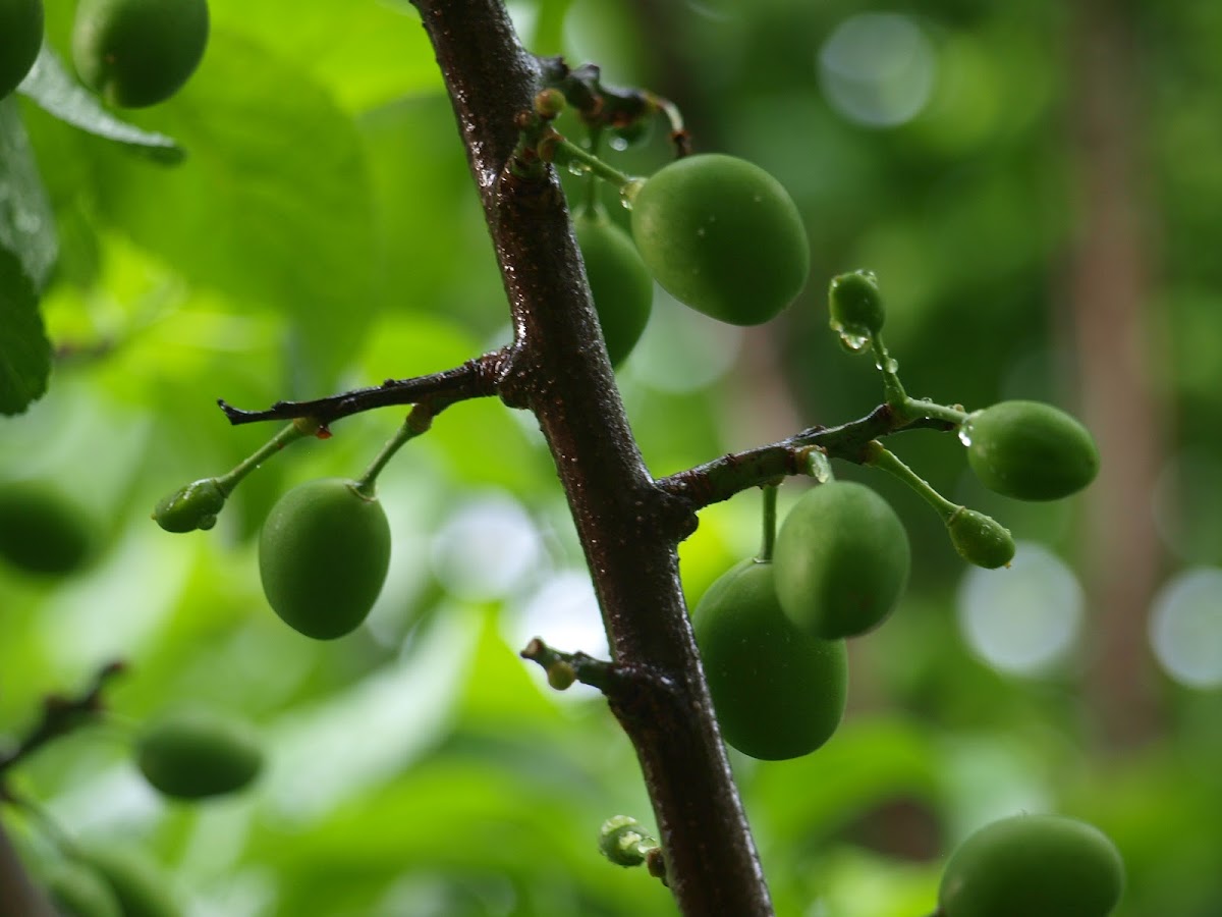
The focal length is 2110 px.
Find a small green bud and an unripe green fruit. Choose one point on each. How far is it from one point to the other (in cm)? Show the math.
Small green bud: pixel (190, 506), depth: about 25.2 cm
Unripe green fruit: pixel (768, 667), depth: about 24.5 cm
Offset in the image plane: about 7.1 cm
Depth offset = 25.2 - 24.5 = 0.7 cm
Distance = sqrt(offset in the image plane^2 + depth offset^2) = sqrt(7.1^2 + 0.7^2) = 7.1 cm
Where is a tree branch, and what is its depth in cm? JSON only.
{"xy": [387, 392], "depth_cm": 23.9}
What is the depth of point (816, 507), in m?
0.224
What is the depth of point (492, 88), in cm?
24.8
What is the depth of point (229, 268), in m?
0.371
